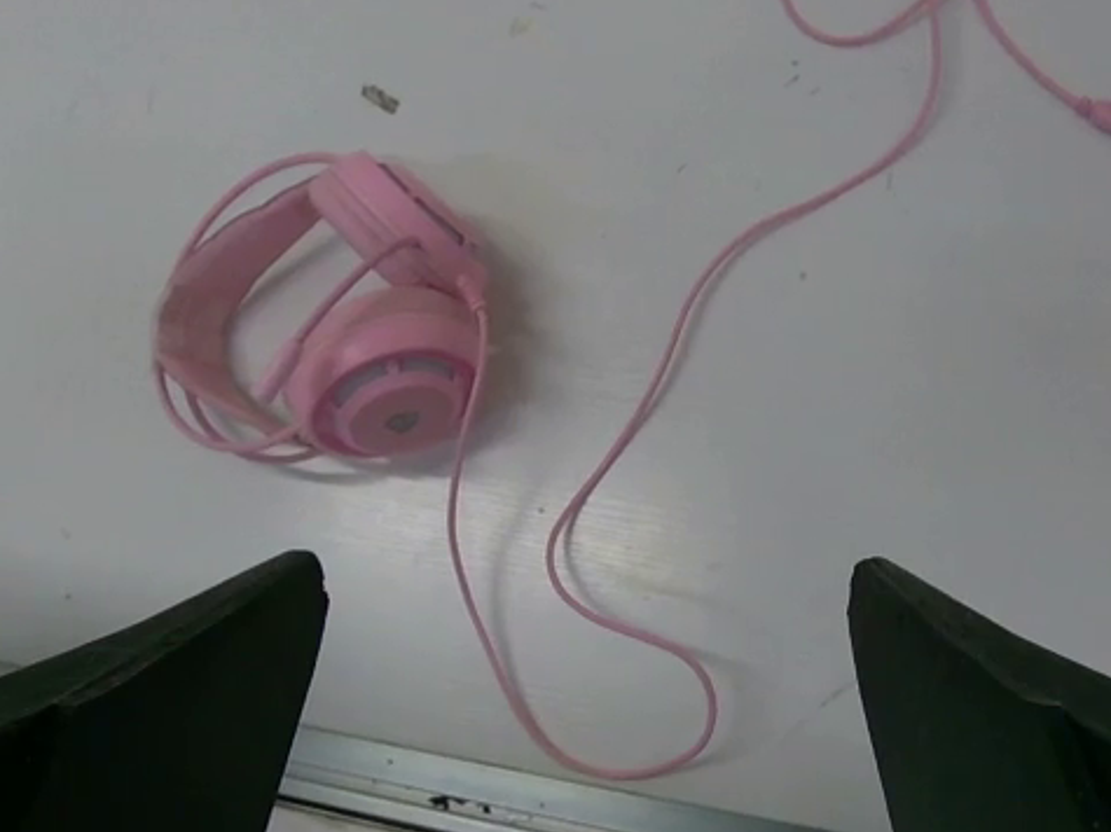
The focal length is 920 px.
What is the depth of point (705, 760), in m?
0.463
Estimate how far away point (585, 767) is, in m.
0.475
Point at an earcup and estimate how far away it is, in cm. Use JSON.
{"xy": [380, 382], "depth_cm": 44.4}
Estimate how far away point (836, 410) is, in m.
0.482
